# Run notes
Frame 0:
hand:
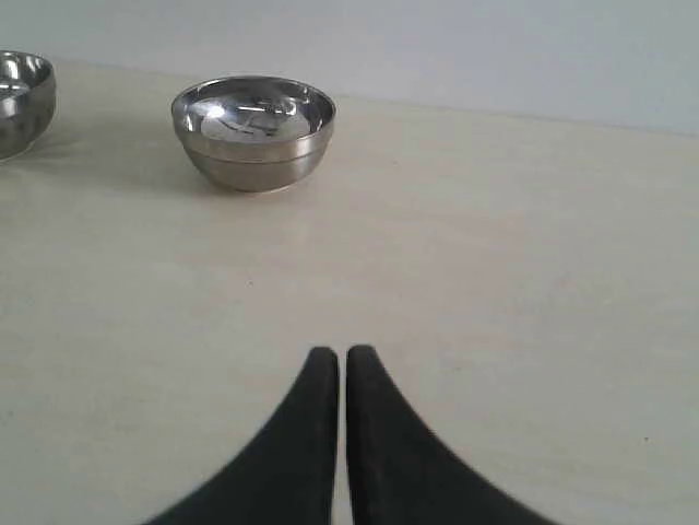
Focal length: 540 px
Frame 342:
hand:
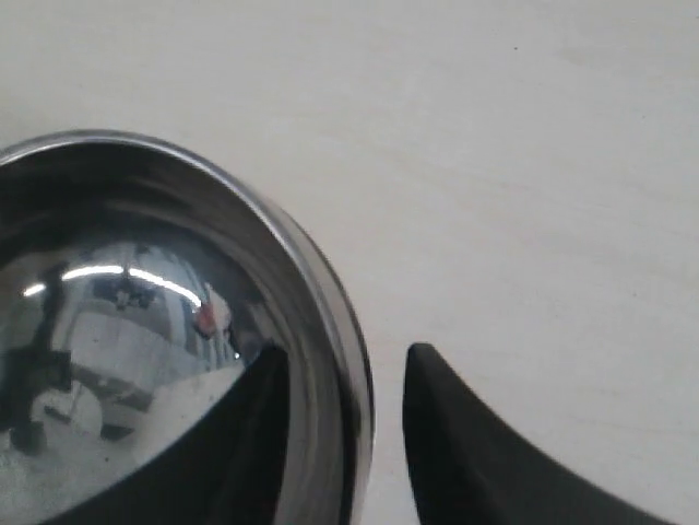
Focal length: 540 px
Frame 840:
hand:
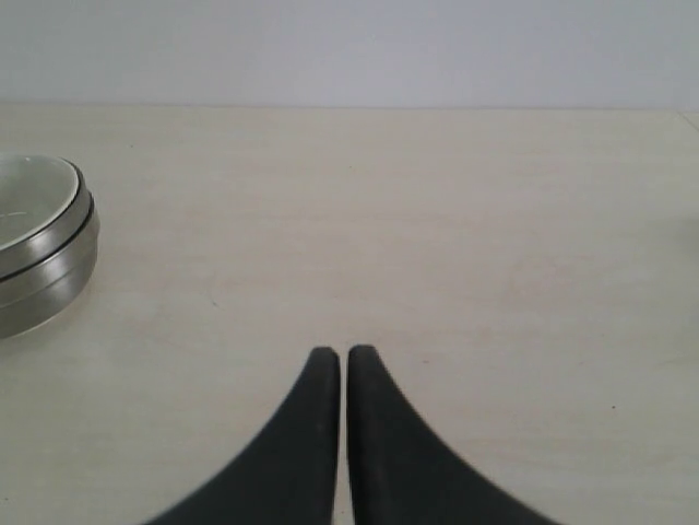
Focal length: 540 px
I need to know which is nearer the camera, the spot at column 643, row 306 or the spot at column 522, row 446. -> spot at column 522, row 446
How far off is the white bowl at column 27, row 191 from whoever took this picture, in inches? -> 15.3
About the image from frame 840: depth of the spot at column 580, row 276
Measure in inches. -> 15.9
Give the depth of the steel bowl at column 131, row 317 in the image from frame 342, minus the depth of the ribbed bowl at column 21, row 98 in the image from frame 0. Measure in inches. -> -11.6
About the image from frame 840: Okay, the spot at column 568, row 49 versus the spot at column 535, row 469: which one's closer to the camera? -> spot at column 535, row 469
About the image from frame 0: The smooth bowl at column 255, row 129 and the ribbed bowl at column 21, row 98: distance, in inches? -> 7.6
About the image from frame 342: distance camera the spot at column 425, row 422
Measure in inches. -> 3.7
